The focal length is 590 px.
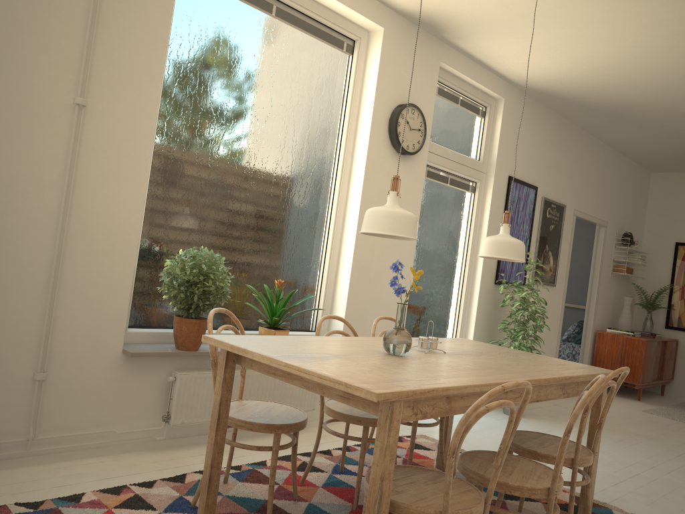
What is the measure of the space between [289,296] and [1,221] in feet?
5.16

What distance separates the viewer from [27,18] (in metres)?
2.53

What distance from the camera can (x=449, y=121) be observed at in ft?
16.1

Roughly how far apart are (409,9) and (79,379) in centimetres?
312

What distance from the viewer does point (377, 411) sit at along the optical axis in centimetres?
179

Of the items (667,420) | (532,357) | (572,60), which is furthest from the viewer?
(667,420)

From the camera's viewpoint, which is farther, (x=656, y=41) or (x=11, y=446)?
(x=656, y=41)

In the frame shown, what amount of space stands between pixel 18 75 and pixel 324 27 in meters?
2.04

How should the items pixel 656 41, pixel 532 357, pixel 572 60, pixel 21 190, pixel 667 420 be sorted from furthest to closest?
pixel 667 420, pixel 572 60, pixel 656 41, pixel 532 357, pixel 21 190

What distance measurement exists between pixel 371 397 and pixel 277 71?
2.62m

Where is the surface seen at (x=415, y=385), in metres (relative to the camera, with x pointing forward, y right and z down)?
(1.80, 0.22, 0.40)

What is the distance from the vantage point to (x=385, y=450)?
169cm

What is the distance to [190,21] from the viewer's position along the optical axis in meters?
3.26

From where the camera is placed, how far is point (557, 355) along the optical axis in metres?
6.44

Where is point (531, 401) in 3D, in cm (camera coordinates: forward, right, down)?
(232, 74, 58)

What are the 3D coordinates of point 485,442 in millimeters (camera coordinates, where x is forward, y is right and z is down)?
(4152, 1004, 1325)

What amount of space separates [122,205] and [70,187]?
0.86ft

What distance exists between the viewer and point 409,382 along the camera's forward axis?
6.04 ft

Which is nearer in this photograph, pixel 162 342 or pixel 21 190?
pixel 21 190

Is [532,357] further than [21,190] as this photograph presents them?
Yes

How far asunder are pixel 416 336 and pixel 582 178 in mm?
3047

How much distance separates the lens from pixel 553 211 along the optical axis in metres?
6.09

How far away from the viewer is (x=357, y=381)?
1749 mm
